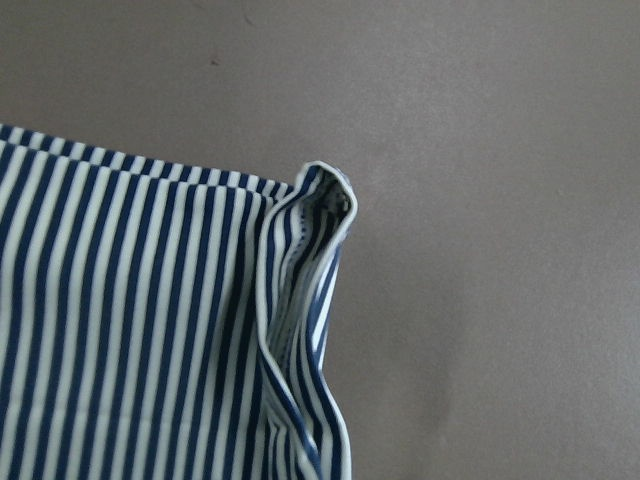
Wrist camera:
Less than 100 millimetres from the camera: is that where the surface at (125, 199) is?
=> No
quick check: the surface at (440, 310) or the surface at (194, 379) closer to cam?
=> surface at (194, 379)
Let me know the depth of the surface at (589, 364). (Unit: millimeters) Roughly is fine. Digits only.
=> 198
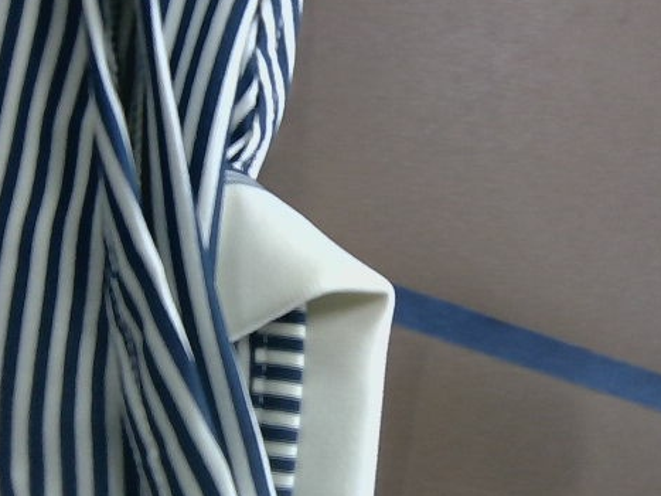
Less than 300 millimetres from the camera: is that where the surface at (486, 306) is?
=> Yes
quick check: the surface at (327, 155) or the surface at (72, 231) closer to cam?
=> surface at (72, 231)
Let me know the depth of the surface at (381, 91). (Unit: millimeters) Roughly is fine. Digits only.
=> 175
